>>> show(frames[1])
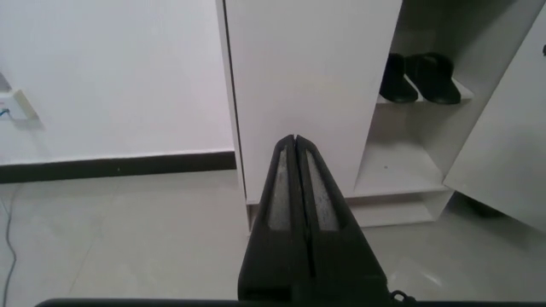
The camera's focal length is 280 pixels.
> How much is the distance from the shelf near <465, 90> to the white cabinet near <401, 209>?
373mm
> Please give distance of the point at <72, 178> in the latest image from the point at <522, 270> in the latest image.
1324mm
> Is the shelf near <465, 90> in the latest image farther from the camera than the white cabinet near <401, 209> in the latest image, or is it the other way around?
the white cabinet
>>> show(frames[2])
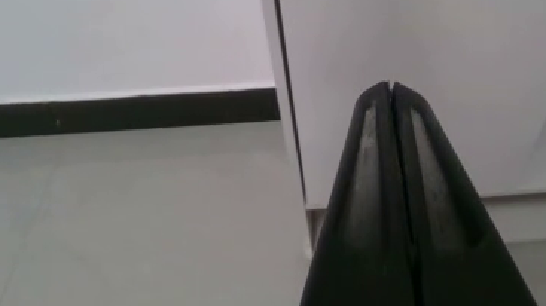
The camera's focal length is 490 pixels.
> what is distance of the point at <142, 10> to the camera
708mm
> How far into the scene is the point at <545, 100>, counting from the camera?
440mm
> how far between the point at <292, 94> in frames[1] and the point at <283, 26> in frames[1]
113mm
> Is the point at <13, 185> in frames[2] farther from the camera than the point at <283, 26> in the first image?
yes
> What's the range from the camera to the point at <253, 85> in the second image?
801mm
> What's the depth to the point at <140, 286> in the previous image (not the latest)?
669mm
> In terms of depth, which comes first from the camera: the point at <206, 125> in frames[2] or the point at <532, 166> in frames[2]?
the point at <532, 166> in frames[2]
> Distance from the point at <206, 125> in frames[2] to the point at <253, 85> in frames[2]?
117mm
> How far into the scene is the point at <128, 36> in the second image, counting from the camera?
741mm
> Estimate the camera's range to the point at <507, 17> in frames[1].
507mm
